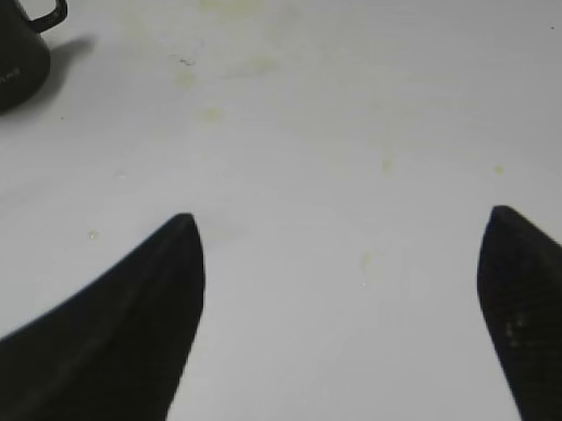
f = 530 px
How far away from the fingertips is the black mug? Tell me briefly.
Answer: Around 368 mm, I'd say.
